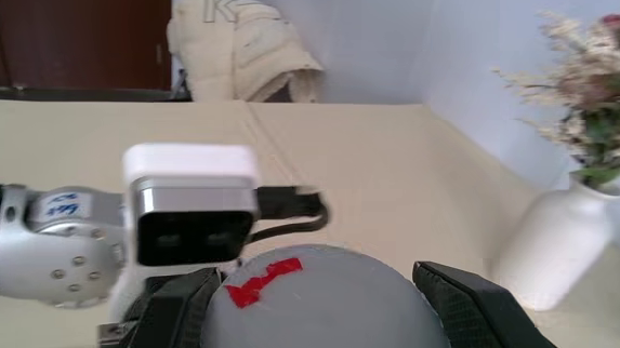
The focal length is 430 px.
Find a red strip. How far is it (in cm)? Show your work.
Pixel: (245, 295)
Edge pixels: (232, 298), (301, 264)
Size in the image = sqrt((301 - 232)^2 + (298 - 264)^2) = 77 px
True size ≈ 1.7 cm
Distance from the camera = focal length * true size / size in the image = 430 * 1.7 / 77 = 9.5 cm
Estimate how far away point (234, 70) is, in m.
1.21
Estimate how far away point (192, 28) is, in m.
1.23
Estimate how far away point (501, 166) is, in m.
0.71
